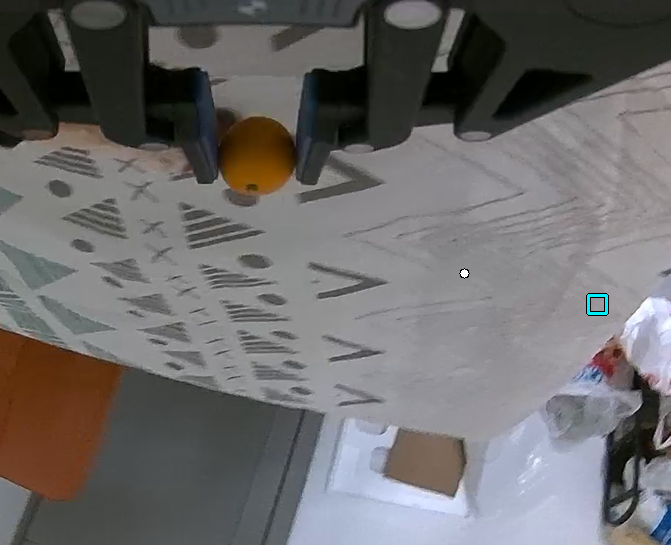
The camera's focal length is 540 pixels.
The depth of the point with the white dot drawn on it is 28.8 centimeters.
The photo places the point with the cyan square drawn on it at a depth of 28.1 centimeters.
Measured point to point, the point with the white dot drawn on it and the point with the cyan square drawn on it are 8.2 centimeters apart.
